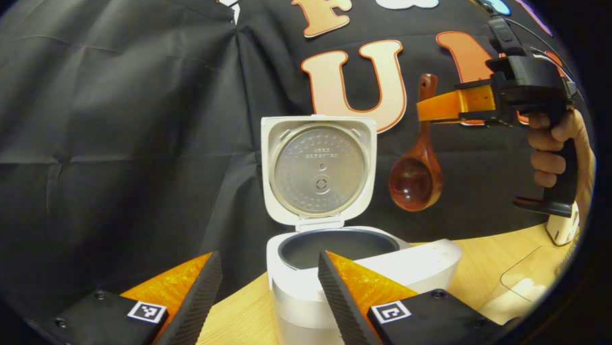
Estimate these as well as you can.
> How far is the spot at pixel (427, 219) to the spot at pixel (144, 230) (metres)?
0.848 m
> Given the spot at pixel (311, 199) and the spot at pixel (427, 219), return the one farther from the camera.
the spot at pixel (427, 219)
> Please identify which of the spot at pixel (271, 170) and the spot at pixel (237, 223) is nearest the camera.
the spot at pixel (271, 170)
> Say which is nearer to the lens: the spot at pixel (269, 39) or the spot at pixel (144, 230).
the spot at pixel (144, 230)
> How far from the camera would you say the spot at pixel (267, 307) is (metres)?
0.336 m
